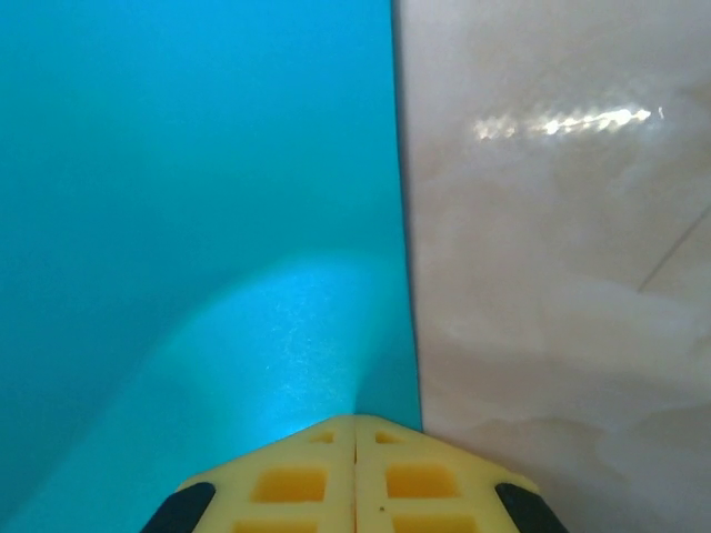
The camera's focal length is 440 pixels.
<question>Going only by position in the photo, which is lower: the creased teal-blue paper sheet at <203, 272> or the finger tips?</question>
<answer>the finger tips</answer>
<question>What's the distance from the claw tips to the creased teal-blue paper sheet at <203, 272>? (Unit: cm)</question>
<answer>4.8 cm</answer>
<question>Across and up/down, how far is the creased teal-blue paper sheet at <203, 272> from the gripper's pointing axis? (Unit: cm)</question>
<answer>left by 3.3 cm, up by 3.2 cm</answer>
